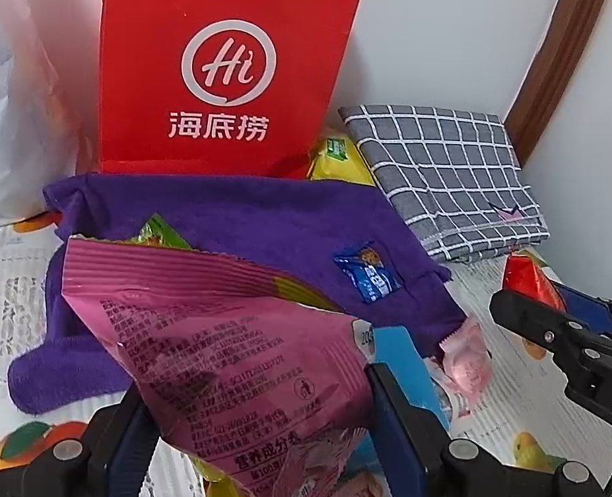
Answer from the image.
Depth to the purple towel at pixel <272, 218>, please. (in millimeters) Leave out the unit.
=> 426
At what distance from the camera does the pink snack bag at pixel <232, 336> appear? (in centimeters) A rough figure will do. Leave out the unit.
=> 10
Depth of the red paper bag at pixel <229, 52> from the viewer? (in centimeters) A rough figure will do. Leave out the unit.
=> 32
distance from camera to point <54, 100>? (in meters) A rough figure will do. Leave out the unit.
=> 0.30
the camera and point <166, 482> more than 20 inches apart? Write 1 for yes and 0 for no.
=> 0
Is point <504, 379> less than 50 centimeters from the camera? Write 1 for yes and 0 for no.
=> 1
